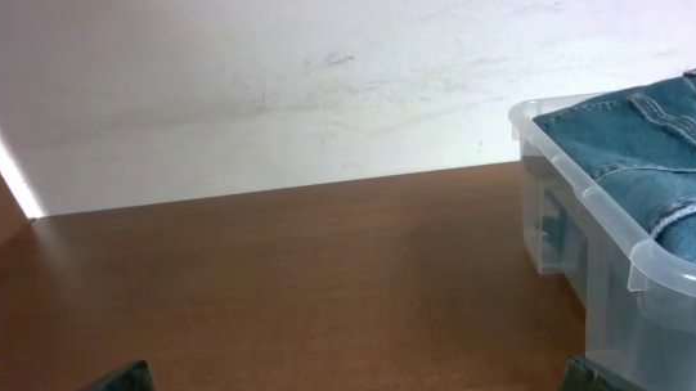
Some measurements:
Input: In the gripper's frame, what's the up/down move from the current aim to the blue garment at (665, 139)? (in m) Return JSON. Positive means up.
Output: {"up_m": 0.005}
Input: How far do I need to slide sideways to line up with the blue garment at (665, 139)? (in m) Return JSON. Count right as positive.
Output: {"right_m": 0.208}
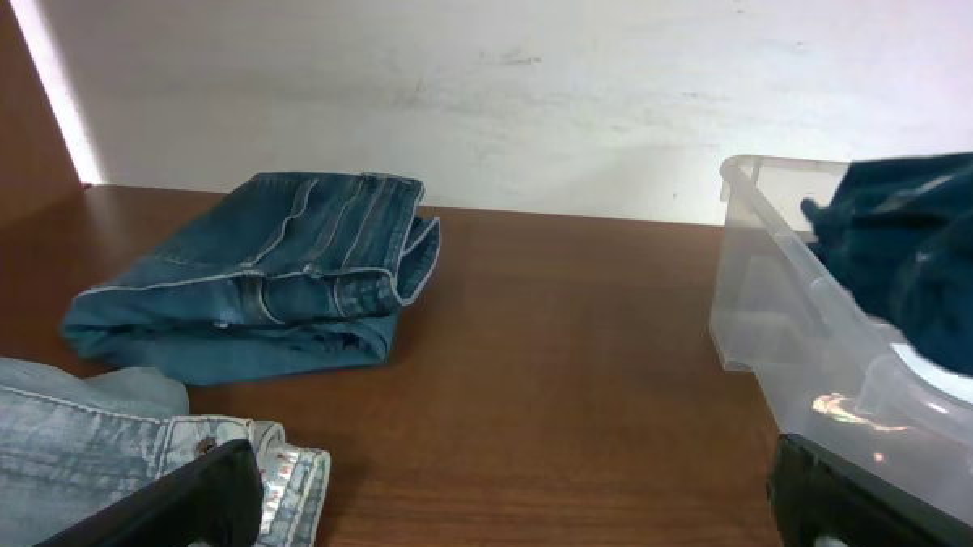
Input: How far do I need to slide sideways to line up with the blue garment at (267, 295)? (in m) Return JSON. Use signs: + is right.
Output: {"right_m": -0.166}
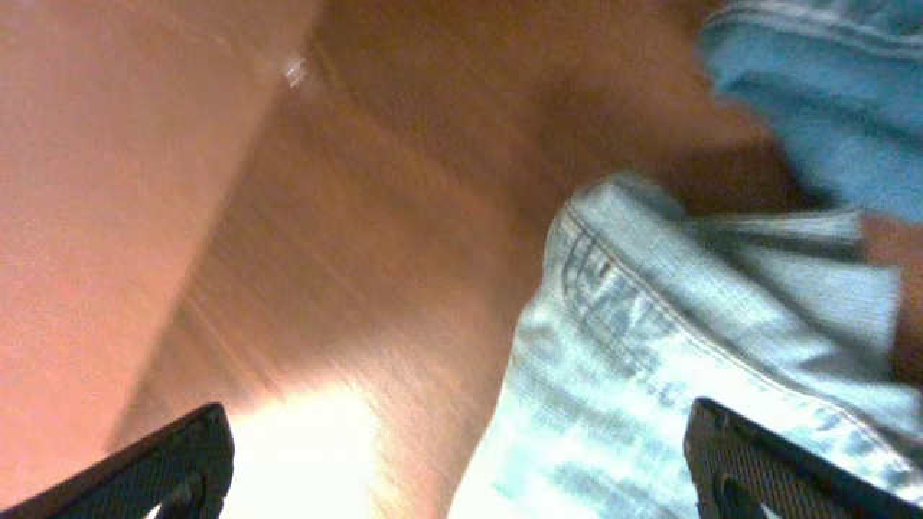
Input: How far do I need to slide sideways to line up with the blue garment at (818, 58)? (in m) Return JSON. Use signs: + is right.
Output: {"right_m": 0.132}
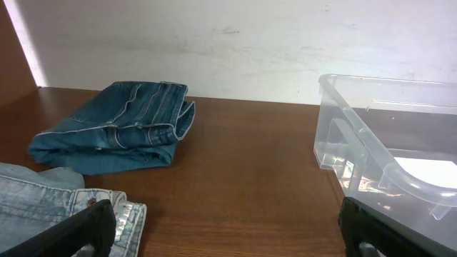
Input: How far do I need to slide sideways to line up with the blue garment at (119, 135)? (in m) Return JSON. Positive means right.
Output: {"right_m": -0.164}
